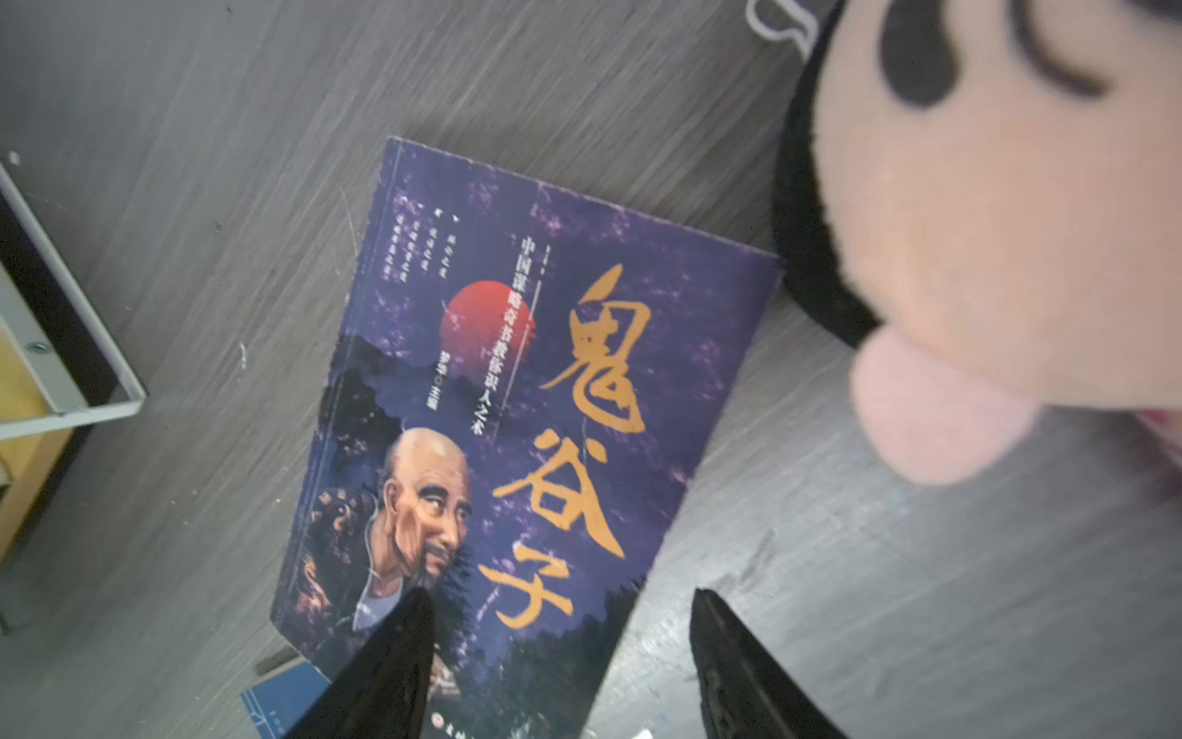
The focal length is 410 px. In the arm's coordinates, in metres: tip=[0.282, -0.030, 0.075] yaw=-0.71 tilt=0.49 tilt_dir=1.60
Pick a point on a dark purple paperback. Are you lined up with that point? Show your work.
Dark purple paperback: at (548, 329)
Going straight down, the gripper lands at: (615, 528)
Error right in the image: about -0.025 m
Error up in the image: about 0.059 m
Image right, in the arm's axes = (cos(yaw), sin(yaw)) = (cos(-0.71), sin(-0.71)) = (0.758, -0.652)
Image up, in the arm's axes = (-sin(yaw), cos(yaw)) = (0.652, 0.758)
Move = error right * image right + error up * image up = -0.025 * (0.758, -0.652) + 0.059 * (0.652, 0.758) = (0.020, 0.061) m
Target = tip + move = (0.282, -0.030) + (0.020, 0.061) = (0.302, 0.031) m
Distance to move = sqrt(0.020^2 + 0.061^2) = 0.064 m
Lined up (within 0.02 m)? 0.064 >= 0.02, so no
